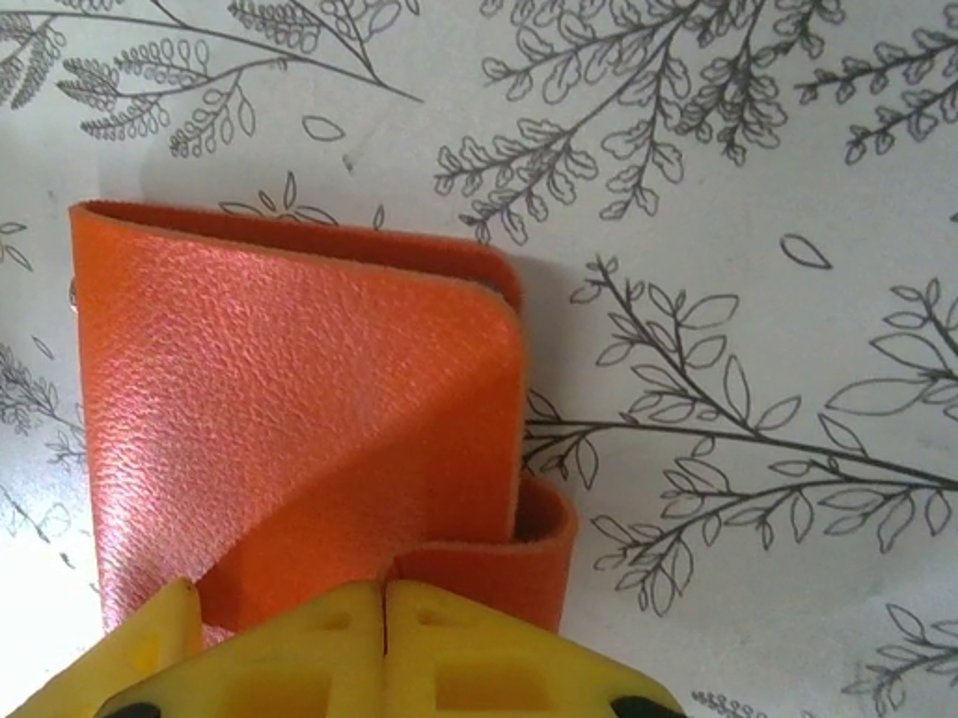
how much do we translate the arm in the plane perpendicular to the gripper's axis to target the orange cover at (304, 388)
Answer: 1.0cm to the left, 2.7cm up
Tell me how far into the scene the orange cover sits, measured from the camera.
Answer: roughly 9.3cm
